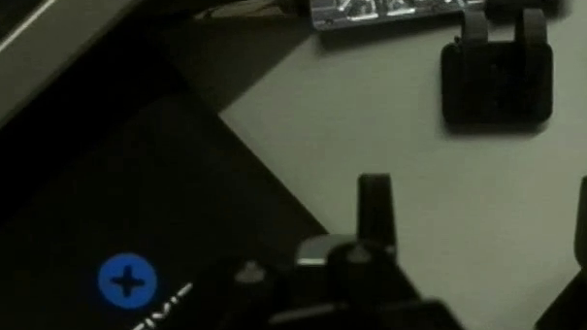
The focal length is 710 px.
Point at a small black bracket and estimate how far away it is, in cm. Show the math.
Pixel: (496, 72)
Edge pixels: (441, 67), (552, 67)
Apparent span = 552 − 441 = 111 px
True span ≈ 4.0 cm
Distance = focal length × true span ÷ apparent span = 710 × 4.0 ÷ 111 = 25.6 cm
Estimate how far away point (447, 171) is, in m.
0.276
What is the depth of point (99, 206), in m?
0.253
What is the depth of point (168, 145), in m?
0.250
